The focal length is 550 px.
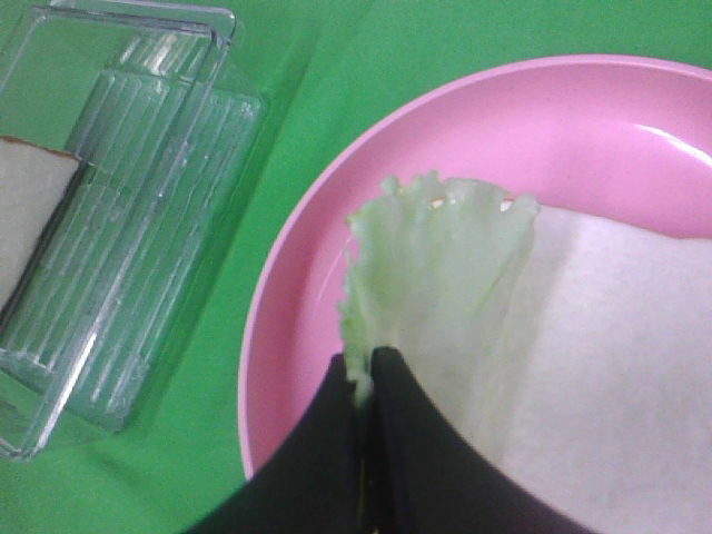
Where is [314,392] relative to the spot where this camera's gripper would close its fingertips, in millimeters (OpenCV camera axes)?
(-16, 24, 90)

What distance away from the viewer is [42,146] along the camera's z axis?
1.044ft

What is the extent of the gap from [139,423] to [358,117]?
0.168 meters

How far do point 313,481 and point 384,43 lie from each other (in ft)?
0.745

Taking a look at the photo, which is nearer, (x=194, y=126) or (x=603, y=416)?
(x=603, y=416)

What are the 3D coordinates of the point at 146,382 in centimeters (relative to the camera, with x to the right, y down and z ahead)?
(-9.5, 6.1, 25.3)

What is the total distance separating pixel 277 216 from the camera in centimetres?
25.5

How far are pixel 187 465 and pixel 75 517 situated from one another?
0.197 feet

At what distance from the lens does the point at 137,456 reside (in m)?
0.243

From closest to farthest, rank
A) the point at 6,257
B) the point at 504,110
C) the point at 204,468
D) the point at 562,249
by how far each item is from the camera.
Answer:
1. the point at 562,249
2. the point at 504,110
3. the point at 204,468
4. the point at 6,257

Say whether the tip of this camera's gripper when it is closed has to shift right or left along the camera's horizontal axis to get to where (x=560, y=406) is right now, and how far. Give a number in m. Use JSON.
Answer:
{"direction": "right", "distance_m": 0.059}

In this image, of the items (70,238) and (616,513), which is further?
(70,238)

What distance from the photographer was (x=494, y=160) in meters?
0.216

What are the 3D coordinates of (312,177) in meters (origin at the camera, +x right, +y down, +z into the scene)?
(-0.020, -0.032, 0.254)

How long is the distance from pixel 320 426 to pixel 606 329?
0.112m

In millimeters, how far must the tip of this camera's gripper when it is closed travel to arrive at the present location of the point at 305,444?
39

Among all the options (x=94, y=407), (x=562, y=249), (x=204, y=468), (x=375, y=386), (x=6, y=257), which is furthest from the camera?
(x=6, y=257)

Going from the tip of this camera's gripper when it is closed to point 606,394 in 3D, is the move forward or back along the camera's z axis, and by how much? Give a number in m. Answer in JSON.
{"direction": "forward", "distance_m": 0.040}

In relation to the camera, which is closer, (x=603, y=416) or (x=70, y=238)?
(x=603, y=416)

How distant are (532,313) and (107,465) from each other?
0.195 meters

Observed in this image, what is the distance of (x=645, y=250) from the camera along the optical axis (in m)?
0.169

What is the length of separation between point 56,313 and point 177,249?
0.252 feet

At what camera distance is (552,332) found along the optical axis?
0.559ft

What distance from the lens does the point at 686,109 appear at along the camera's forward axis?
0.183 meters

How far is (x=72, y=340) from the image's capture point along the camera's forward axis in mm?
210

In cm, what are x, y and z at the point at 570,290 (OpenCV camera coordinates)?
(6.6, 1.4, 17.2)

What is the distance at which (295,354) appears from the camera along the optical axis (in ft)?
0.699
